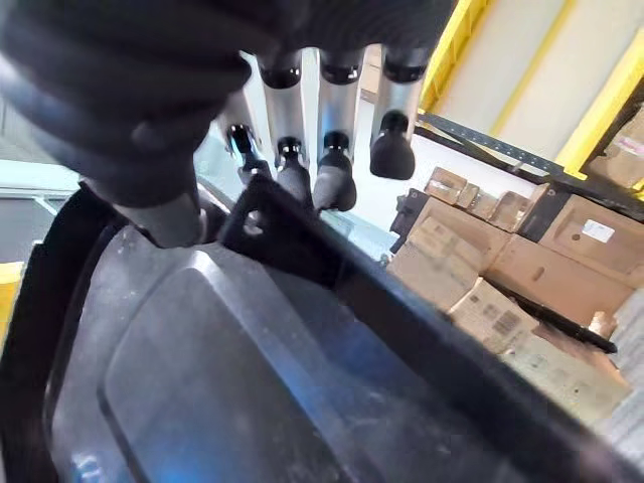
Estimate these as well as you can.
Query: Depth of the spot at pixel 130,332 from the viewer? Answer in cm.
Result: 18.3 cm
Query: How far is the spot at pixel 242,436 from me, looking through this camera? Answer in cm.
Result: 14.9 cm
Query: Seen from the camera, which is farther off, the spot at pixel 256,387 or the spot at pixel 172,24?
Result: The spot at pixel 256,387
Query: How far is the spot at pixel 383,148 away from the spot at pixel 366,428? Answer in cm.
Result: 11.6 cm
